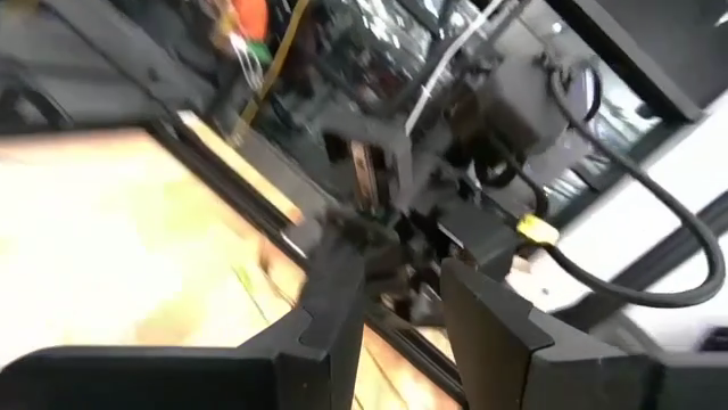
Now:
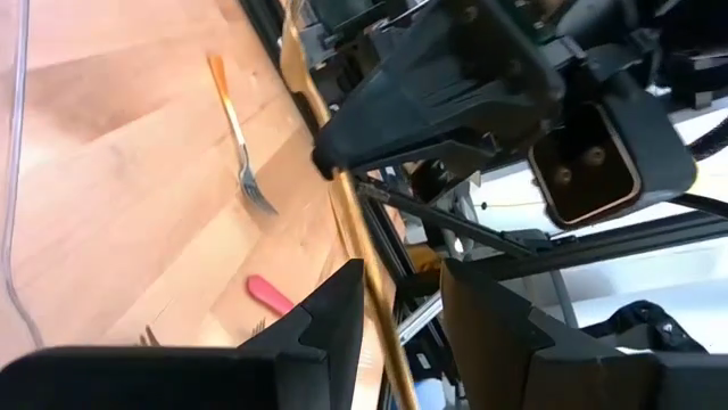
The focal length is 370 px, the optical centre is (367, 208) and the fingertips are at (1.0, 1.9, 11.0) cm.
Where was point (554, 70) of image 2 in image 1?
[391, 228]
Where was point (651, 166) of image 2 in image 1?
[474, 243]
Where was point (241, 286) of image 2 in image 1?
out of view
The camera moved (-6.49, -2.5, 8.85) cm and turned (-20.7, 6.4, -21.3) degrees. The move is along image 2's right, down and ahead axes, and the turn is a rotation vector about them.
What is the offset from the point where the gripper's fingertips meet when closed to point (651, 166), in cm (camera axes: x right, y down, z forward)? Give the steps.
In image 1: (474, 243)
Lens distortion: small
Corrected for the turn = (474, 243) rotated by (20.7, -6.4, 21.3) degrees = (437, 140)
Disparity in x = 437 − 651 = -214 px
Pixels from centre = 437 − 367 = 70 px
Depth = (focal length × move right − pixels from centre × move ahead) / disparity = (370 × (-6.49) − 70 × 8.85) / (-214) = (-2401.3 − 619.5) / (-214) = -3020.8 / (-214) = 14.1 cm
Right of the camera ≈ 11.0 cm
Down from the camera ≈ -1.6 cm
From the fingertips = (right, down, depth) − fingertips = (11.0, -1.6, 14.1) − (1.0, 1.9, 11.0) = (10.0, -3.5, 3.1) cm
Is that point where the fingertips would close? no
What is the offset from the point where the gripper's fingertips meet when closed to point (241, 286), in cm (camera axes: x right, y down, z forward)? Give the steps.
In image 1: out of view, so can't triangulate
Depth ≈ 31.8 cm
Right of the camera = (x − centre x) × depth / focal length = (241 − 367) × 31.8 / 370 = -10.8 cm
Down from the camera = (y − centre y) × depth / focal length = (286 − 208) × 31.8 / 370 = 6.7 cm
From the fingertips = (right, down, depth) − fingertips = (-10.8, 6.7, 31.8) − (1.0, 1.9, 11.0) = (-11.8, 4.8, 20.8) cm
Is that point where the fingertips would close? no
